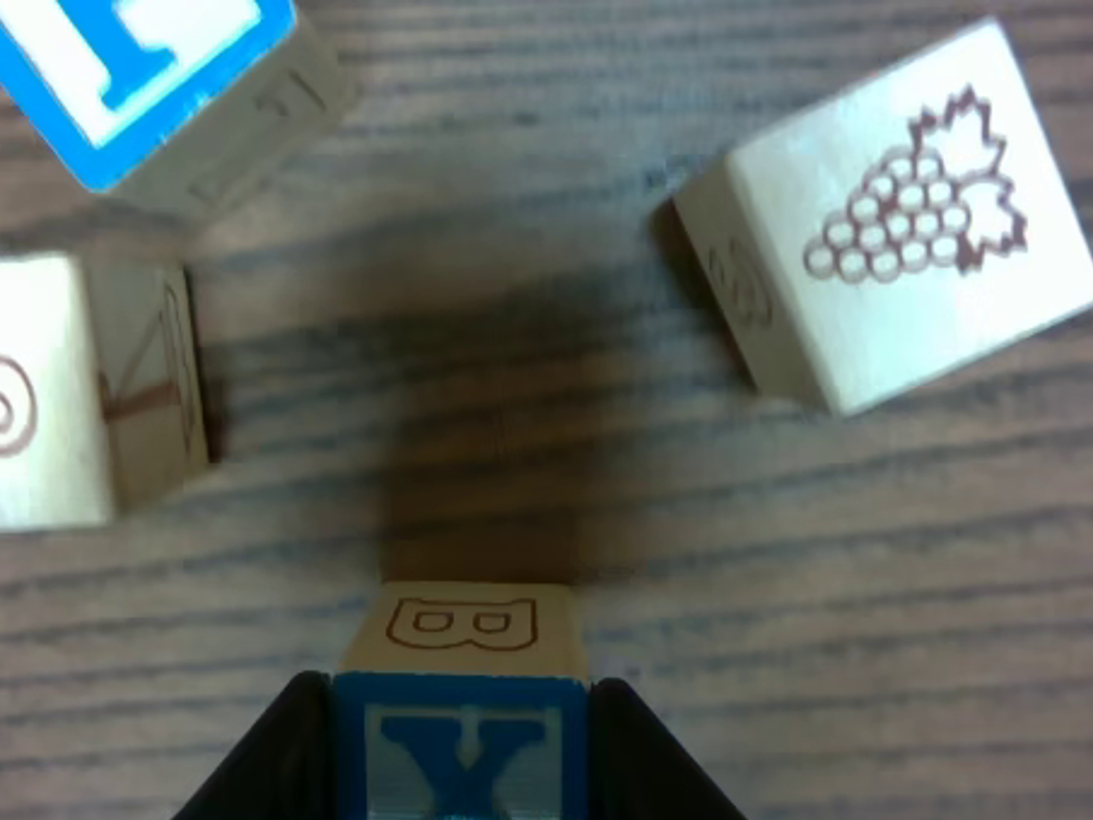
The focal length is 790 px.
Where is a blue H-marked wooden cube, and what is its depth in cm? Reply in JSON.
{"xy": [462, 746], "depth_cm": 8.2}
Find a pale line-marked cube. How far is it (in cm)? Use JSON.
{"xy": [886, 232], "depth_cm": 7.9}
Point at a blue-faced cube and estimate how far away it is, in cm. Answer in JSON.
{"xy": [172, 92], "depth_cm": 8.0}
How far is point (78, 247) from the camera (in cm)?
11.3
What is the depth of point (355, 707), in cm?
8.3
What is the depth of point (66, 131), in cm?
8.1
